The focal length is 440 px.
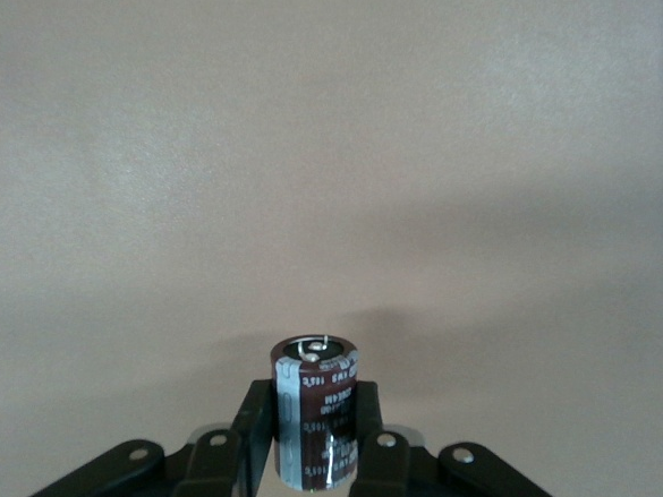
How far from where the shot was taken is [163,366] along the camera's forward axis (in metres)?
0.226

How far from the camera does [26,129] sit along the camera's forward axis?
21.2 centimetres

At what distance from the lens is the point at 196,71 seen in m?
0.207

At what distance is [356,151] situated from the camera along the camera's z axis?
0.212 m

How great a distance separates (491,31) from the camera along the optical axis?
0.204 metres

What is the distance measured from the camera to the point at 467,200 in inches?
8.42

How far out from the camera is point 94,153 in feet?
0.699

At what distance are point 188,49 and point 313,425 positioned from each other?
0.174 m

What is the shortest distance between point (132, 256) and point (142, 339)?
0.140 ft

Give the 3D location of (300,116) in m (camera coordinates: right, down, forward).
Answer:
(-0.014, -0.063, 0.210)

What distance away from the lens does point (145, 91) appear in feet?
0.685

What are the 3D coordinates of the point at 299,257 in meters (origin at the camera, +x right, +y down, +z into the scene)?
(-0.016, 0.005, 0.218)

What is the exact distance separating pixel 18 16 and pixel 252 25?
0.107 m

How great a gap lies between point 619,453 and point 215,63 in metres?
0.288
